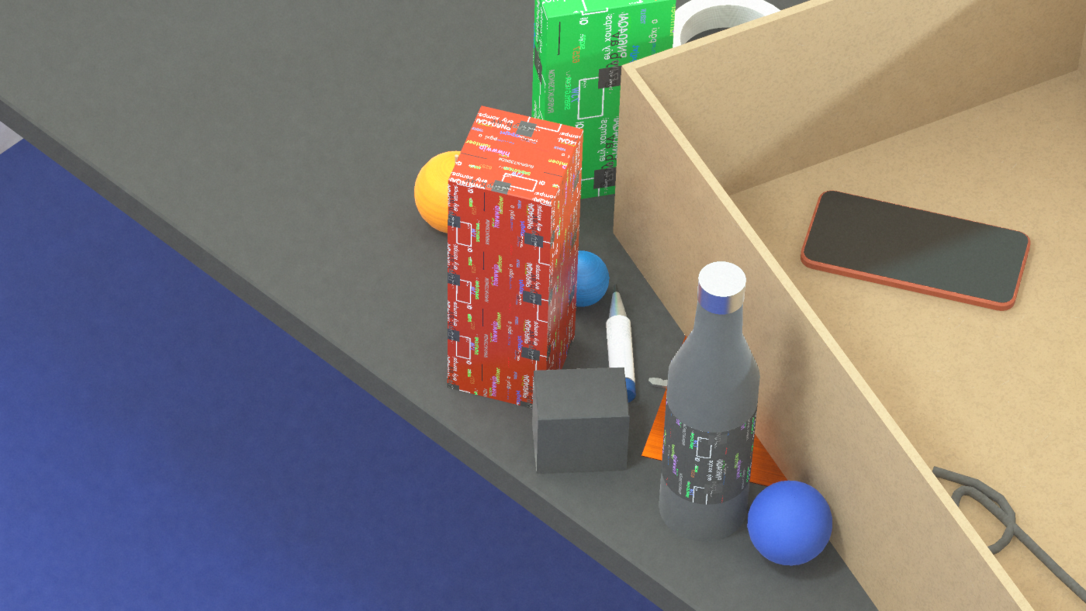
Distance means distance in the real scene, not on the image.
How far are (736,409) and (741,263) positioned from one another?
12.4 cm

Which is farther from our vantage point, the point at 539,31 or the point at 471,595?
the point at 471,595

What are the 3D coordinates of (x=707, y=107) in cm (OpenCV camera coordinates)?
(11.7, -14.0, 263.6)

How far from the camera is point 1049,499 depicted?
8.322 feet

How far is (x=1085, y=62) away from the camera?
2.800 meters

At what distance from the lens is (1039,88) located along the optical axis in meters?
2.801

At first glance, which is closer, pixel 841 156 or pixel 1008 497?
pixel 1008 497

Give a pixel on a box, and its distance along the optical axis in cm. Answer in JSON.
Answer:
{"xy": [512, 253], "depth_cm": 247.2}

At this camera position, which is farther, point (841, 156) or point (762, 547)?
point (841, 156)

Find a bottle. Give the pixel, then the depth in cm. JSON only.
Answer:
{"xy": [710, 415], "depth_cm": 241.1}

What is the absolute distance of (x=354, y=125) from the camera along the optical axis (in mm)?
2764

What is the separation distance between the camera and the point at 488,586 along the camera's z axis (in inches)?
127.50

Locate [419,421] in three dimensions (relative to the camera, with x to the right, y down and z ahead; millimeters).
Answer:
(-86, 81, 2597)

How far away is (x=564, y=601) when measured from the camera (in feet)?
10.596

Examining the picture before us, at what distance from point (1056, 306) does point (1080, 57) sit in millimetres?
243

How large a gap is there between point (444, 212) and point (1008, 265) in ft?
1.330

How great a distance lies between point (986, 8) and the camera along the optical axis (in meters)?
2.709

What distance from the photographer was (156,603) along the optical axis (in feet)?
10.560

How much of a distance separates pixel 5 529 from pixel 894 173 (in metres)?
0.949
